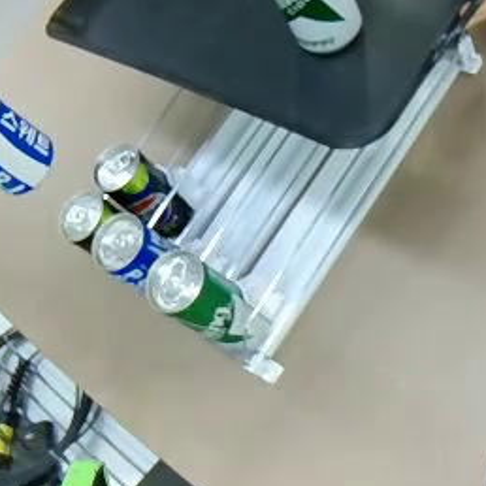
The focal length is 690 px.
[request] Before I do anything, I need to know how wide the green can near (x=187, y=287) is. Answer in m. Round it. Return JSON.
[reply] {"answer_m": 0.05}
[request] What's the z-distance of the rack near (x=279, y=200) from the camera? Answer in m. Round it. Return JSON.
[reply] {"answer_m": 0.68}
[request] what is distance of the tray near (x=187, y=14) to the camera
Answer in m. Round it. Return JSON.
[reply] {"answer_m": 0.58}
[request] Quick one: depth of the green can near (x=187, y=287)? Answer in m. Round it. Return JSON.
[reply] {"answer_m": 0.51}
